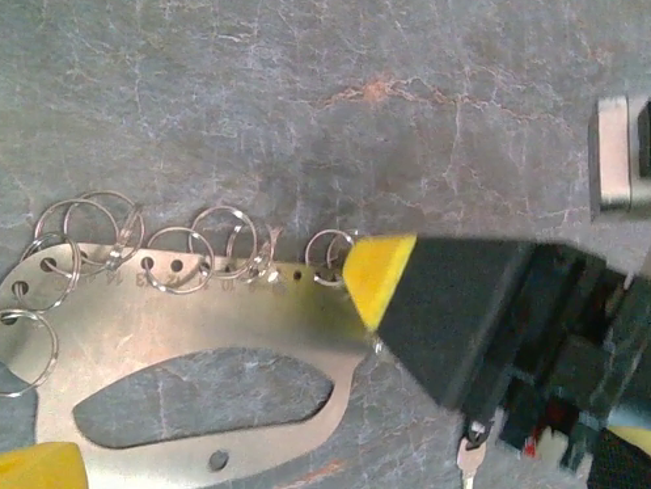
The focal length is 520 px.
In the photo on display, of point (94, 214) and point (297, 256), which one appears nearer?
point (94, 214)

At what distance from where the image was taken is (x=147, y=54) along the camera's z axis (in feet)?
0.54

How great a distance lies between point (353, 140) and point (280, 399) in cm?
11.2

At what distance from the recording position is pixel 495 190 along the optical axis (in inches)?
11.72

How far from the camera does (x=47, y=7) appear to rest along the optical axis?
0.15 m

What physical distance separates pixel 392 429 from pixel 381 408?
1.5 centimetres

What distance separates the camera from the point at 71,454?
0.294 feet

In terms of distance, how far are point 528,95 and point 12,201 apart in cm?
28.5

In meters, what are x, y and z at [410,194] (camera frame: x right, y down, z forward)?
(0.041, -0.024, 0.250)

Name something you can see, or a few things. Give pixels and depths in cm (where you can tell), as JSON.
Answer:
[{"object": "desk", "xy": [311, 54], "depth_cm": 20.7}, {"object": "keyring", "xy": [180, 323]}]

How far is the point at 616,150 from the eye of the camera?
0.17 m

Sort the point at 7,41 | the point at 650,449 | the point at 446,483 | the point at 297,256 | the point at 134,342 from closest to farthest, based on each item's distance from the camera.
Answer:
the point at 650,449, the point at 7,41, the point at 134,342, the point at 297,256, the point at 446,483

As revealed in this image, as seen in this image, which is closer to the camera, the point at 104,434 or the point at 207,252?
the point at 104,434

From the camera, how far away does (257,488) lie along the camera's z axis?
0.20m

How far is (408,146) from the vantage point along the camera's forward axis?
0.809ft

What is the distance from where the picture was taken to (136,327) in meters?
0.17

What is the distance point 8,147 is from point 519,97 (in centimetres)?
27.0

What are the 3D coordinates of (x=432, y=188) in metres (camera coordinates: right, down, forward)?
(0.054, -0.028, 0.260)
